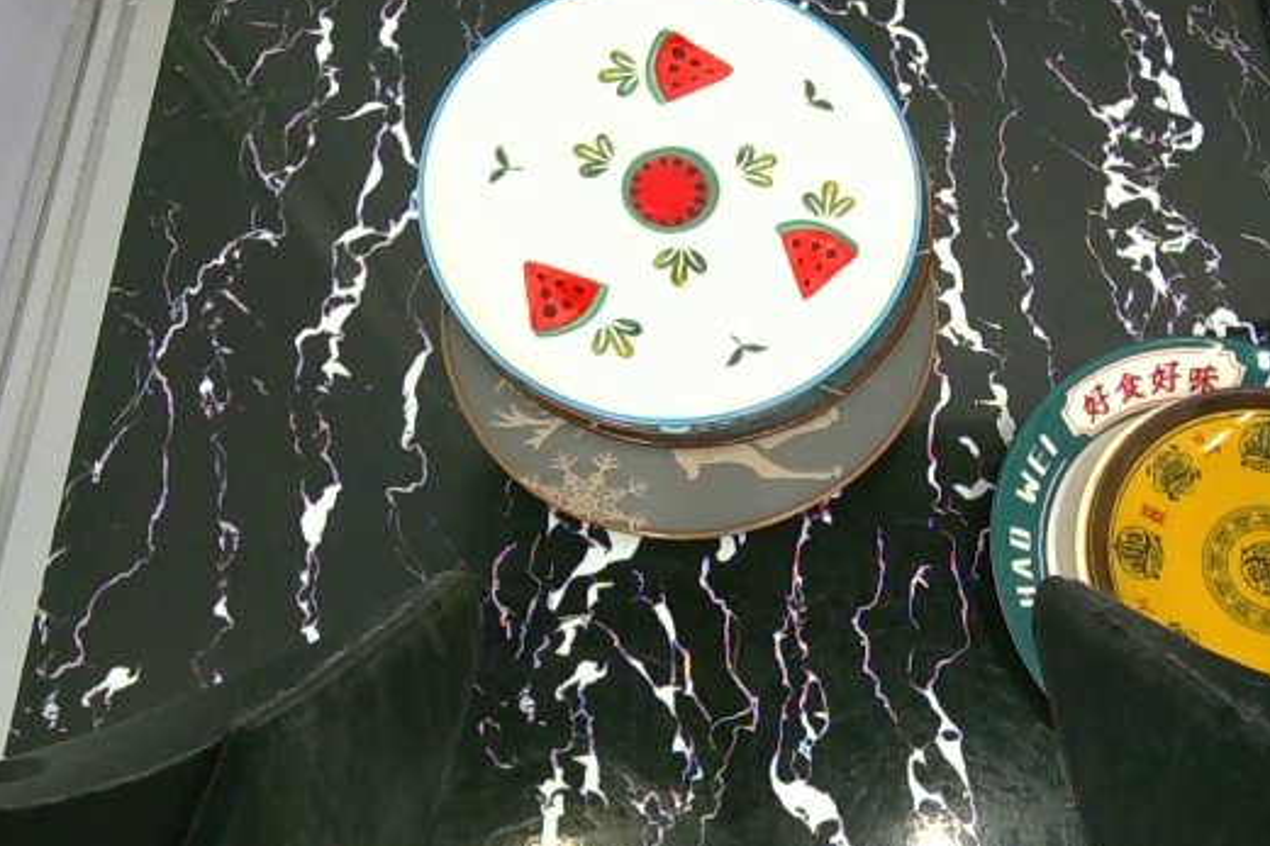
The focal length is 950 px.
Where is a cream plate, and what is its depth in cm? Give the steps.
Position in the image: (671, 206)
Edge pixels: (499, 29), (837, 367)
Size in pixels = √((837 - 499)² + (367 - 29)²) = 478 px
True size ≈ 20.5 cm
Distance = focal length × true size / size in pixels = 950 × 20.5 / 478 = 40.7 cm
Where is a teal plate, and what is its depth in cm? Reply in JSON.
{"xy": [1139, 376], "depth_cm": 42.1}
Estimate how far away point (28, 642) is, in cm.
38.6
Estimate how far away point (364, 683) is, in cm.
10.6
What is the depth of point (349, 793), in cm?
10.3
